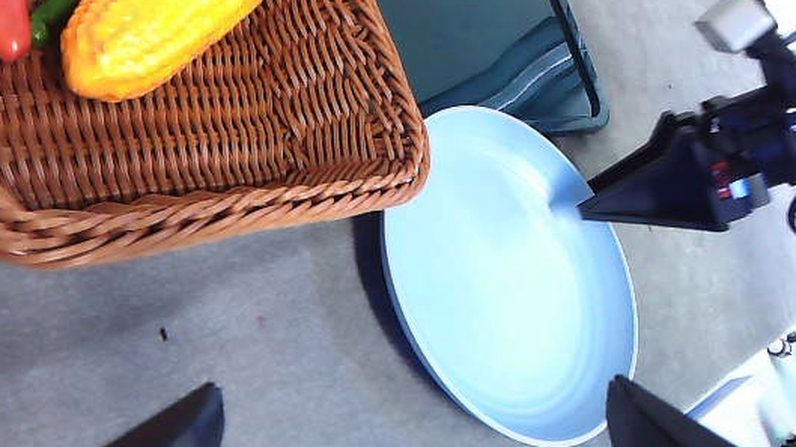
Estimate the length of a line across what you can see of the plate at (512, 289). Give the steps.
Physical span ≈ 19.7 cm
Opposite edges: (428, 119), (587, 438)
Span in the image = sqrt((587 - 428)^2 + (438 - 119)^2) = 356 px
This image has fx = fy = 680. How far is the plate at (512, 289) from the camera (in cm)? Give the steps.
Depth = focal length * physical span / span in the image = 680 * 19.7 / 356 = 37.6 cm
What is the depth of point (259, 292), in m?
0.31
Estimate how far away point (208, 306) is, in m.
0.29
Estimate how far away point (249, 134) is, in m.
0.32
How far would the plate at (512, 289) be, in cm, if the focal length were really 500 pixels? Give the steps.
Depth = focal length * physical span / span in the image = 500 * 19.7 / 356 = 27.7 cm
